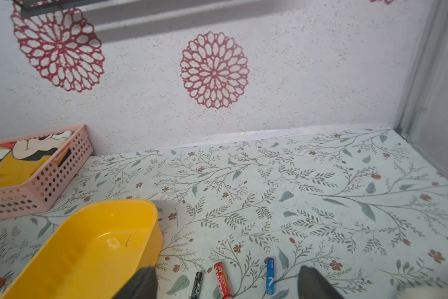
The left/right displacement of the blue battery located at x=269, y=275 relative to the tool tip is 5.6 centimetres to the right.
Counting only the direction the gripper points, the blue battery located at x=269, y=275 is ahead of the jaw tips by 12.8 centimetres.
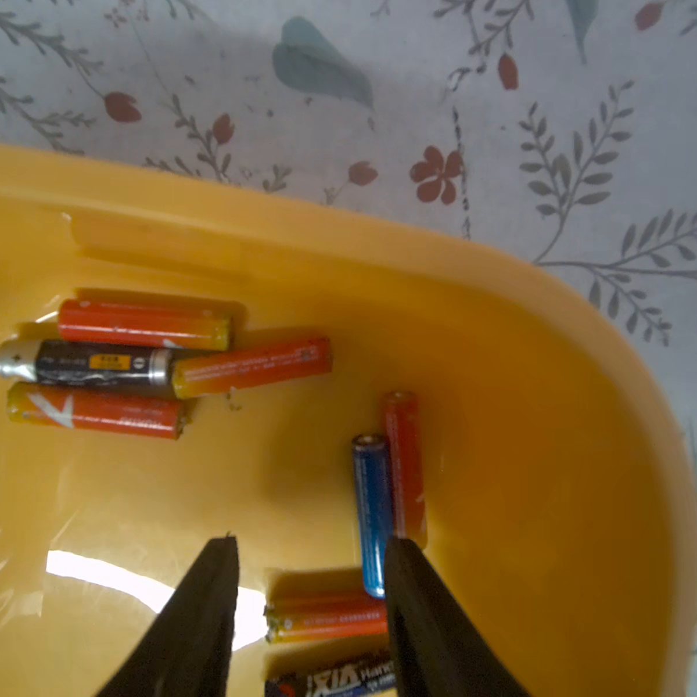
The left/right displacement of the blue battery located at x=371, y=513 relative to the tool tip is 1.7 centimetres to the right.
Counting only the direction the gripper points, the orange battery located at x=324, y=618 is ahead of the jaw tips by 0.6 centimetres.
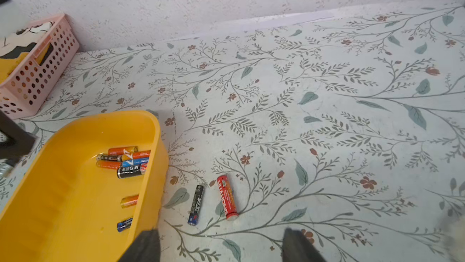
The left/right displacement of the red battery located at x=226, y=196 relative to the tool tip is 0.6 centimetres to the right.
Counting only the direction the gripper points, the red battery located at x=226, y=196 is ahead of the jaw tips by 13.8 centimetres.
